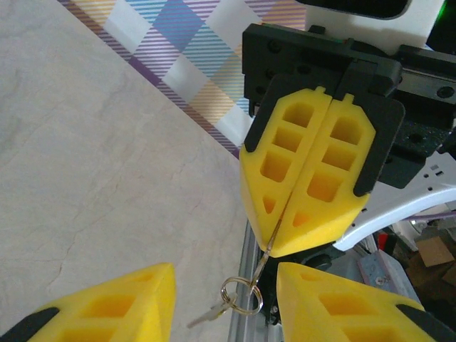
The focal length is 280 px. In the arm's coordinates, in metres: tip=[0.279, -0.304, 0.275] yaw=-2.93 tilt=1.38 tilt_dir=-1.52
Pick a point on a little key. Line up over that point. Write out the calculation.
Little key: at (208, 313)
Where the gripper would land: below the picture
Gap right in the picture: about 0.180 m
Gap up in the picture: about 0.118 m
Picture right, in the arm's axes = (cos(yaw), sin(yaw)) = (cos(-2.93), sin(-2.93)) = (-0.978, -0.210)
Picture up, in the arm's axes = (-sin(yaw), cos(yaw)) = (0.210, -0.978)
Move = gap right * picture right + gap up * picture up = 0.180 * (-0.978, -0.210) + 0.118 * (0.210, -0.978) = (-0.151, -0.153) m
New position = tip + move = (0.279, -0.304) + (-0.151, -0.153) = (0.128, -0.457) m
Distance to move = sqrt((-0.151)^2 + (-0.153)^2) = 0.215 m
Lined up before the move (within 0.02 m)? 0.215 >= 0.02, so no
